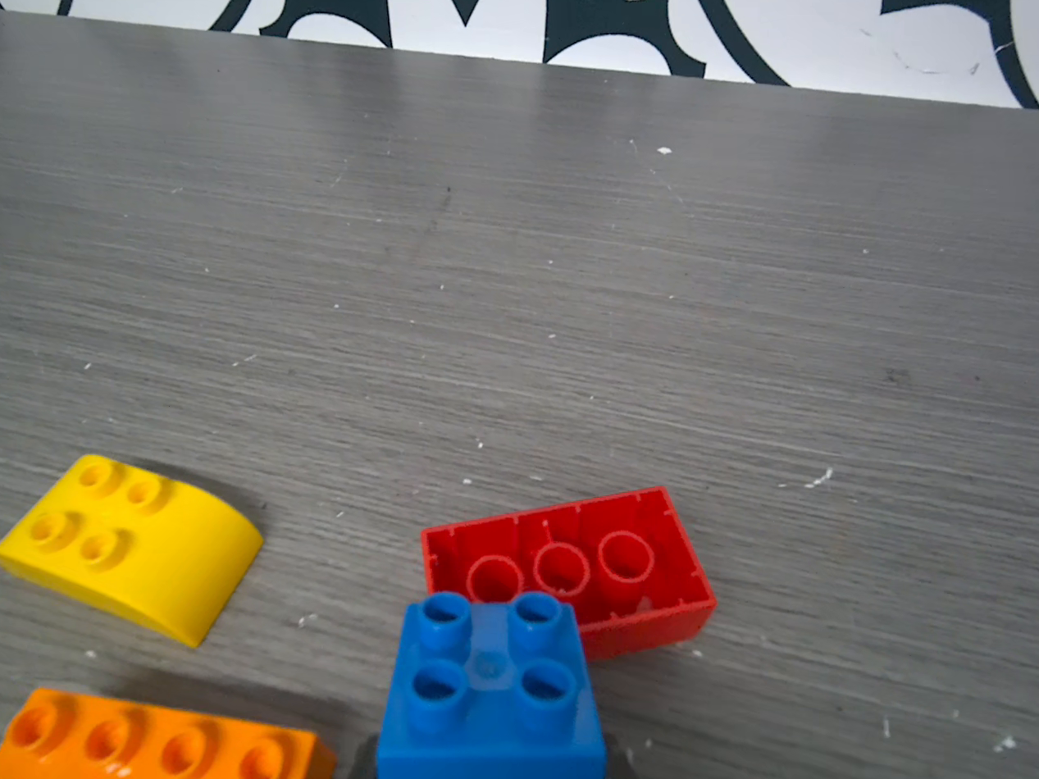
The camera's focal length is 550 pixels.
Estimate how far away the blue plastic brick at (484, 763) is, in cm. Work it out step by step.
Actual span ≈ 2.9 cm
Edge pixels: (377, 763), (605, 763)
Span in the image = 605 − 377 = 228 px
Depth = focal length × actual span ÷ span in the image = 550 × 2.9 ÷ 228 = 7.0 cm
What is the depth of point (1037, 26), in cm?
34.0
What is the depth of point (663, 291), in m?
0.22
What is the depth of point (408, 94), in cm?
36.4
